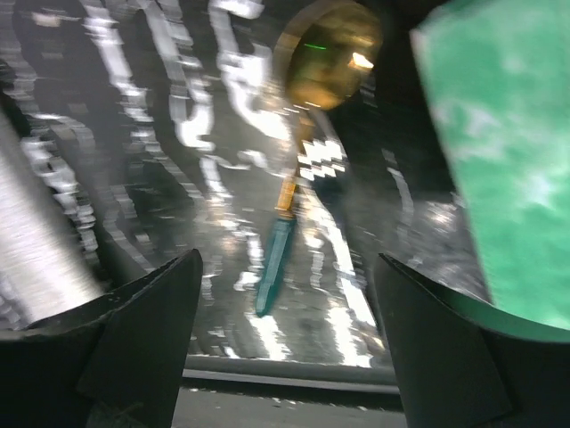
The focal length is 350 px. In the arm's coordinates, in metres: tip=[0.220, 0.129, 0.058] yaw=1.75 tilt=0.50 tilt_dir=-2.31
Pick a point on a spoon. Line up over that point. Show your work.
Spoon: at (287, 201)
Where the gripper would land: (315, 210)
Gap right in the picture ≈ -0.017 m
Gap up in the picture ≈ 0.004 m
Picture right, in the arm's axes = (cos(yaw), sin(yaw)) = (cos(1.75), sin(1.75)) = (-0.178, 0.984)
Picture up, in the arm's axes = (-sin(yaw), cos(yaw)) = (-0.984, -0.178)
Move = gap right × picture right + gap up × picture up = -0.017 × (-0.178, 0.984) + 0.004 × (-0.984, -0.178) = (-0.001, -0.017) m
Goal = tip + move = (0.220, 0.129) + (-0.001, -0.017) = (0.219, 0.112) m
Length of the move = √((-0.001)² + (-0.017)²) = 0.017 m
Lined up before moving (within 0.02 m)? 0.017 < 0.02, so yes
